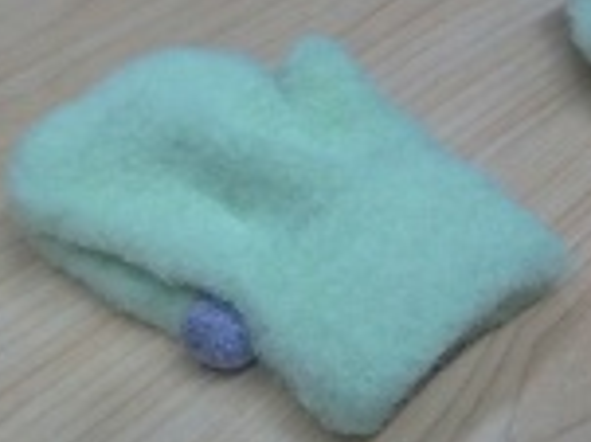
Is the spot at (142, 365) less than 10 cm from the camera? Format: JSON -> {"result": false}
The spot at (495, 48): how much farther than the spot at (538, 181)? Measure in centimeters. Format: JSON -> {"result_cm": 4.8}
What's the distance to the spot at (41, 385) from the camera position? Measure in centimeters. Format: JSON -> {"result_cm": 16.9}
